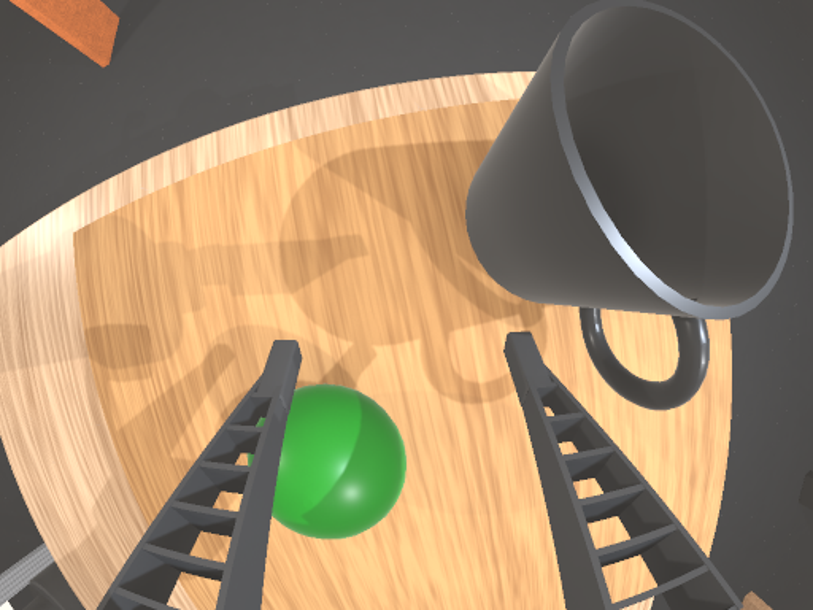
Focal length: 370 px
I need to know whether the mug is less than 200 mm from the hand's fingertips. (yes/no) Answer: Yes.
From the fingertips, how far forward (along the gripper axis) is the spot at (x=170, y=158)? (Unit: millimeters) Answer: Approx. 114 mm.
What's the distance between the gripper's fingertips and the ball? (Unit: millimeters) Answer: 47 mm from the fingertips.
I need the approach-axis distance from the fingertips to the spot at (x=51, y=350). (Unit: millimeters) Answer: Still 52 mm.
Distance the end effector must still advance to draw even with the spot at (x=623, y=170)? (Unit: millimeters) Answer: Approximately 76 mm.
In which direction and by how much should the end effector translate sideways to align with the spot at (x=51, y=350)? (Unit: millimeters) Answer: From here, 252 mm to the left.
